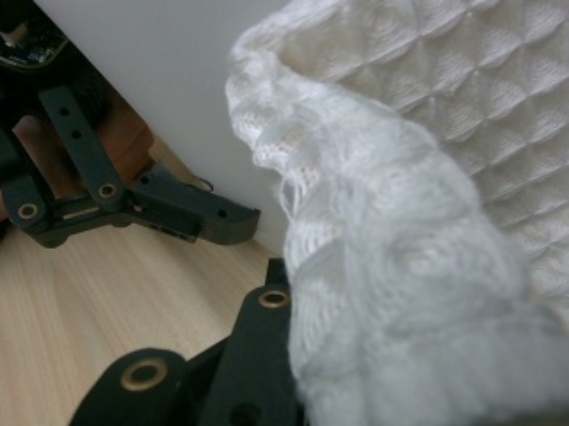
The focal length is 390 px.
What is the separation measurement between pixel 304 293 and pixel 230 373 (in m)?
0.018

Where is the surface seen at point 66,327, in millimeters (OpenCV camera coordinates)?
(-103, 54, 186)

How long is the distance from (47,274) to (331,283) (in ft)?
0.662

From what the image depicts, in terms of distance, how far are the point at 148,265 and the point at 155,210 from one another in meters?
0.067

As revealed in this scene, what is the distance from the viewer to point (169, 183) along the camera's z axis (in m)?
0.127

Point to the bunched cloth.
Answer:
[422,267]

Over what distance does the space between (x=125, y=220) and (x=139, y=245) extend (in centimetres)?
6.6

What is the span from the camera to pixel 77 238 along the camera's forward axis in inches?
8.60

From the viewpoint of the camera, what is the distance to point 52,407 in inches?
6.47

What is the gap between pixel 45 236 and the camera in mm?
125

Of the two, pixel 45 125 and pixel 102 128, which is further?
pixel 102 128

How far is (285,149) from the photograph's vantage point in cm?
8.0

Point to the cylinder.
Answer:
(162, 71)

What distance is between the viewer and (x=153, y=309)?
0.562 ft

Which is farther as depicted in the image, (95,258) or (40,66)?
(95,258)

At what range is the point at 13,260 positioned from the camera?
0.758 ft

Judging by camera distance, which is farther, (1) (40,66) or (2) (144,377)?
(1) (40,66)

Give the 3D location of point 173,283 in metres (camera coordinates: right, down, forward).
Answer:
(-0.050, 0.031, 0.175)

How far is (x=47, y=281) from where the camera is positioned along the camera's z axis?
20.9 cm
